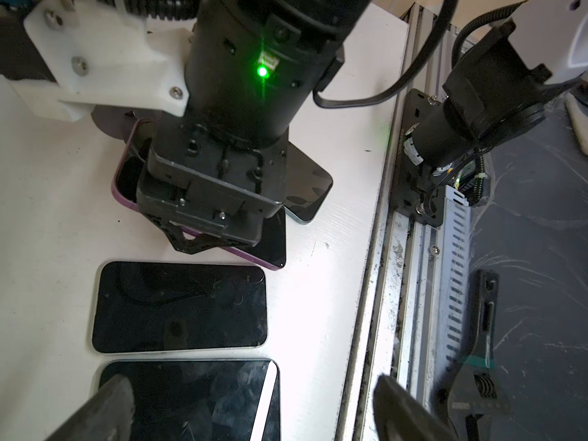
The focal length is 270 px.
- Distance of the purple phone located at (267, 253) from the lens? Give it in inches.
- 9.0 inches
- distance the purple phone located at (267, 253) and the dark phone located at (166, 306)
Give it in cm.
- 9.7 centimetres
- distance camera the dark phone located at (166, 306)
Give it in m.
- 0.236 metres
